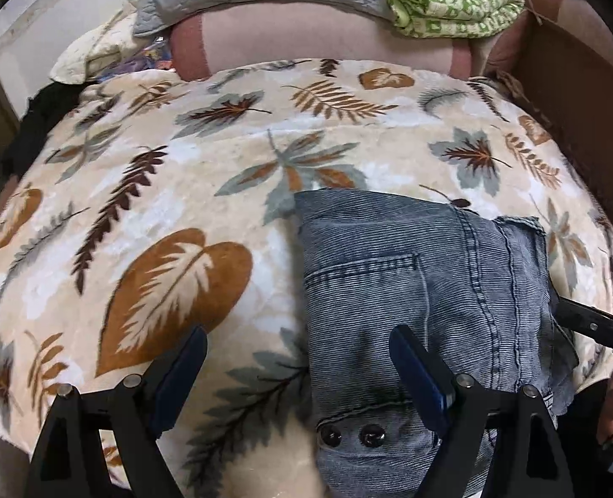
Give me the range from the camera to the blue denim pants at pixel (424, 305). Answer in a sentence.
Looking through the camera, the blue denim pants at pixel (424, 305) is about 133 millimeters away.
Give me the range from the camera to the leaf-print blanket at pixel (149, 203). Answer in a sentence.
Looking through the camera, the leaf-print blanket at pixel (149, 203) is about 245 millimeters away.
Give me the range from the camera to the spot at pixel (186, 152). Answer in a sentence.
Looking through the camera, the spot at pixel (186, 152) is about 291 millimeters away.
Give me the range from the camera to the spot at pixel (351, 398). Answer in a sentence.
Looking through the camera, the spot at pixel (351, 398) is about 123 millimeters away.
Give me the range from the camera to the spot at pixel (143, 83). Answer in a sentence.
Looking through the camera, the spot at pixel (143, 83) is about 411 millimeters away.
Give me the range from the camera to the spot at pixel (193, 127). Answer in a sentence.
Looking through the camera, the spot at pixel (193, 127) is about 327 millimeters away.
